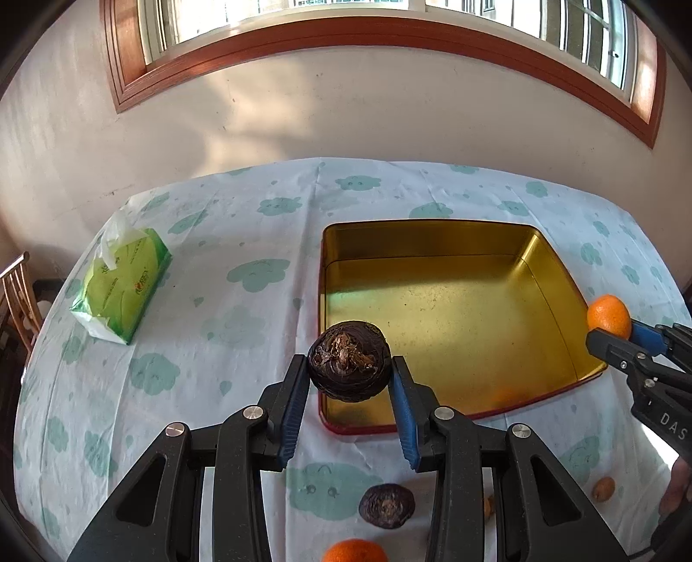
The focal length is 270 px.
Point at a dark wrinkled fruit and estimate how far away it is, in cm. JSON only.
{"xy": [349, 359], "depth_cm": 10.5}
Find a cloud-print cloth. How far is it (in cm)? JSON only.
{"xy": [229, 314], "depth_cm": 23.7}
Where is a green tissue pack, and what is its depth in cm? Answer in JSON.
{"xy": [130, 260], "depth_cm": 22.2}
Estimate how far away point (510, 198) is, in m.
0.359
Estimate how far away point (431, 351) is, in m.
0.209
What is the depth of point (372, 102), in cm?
43.9
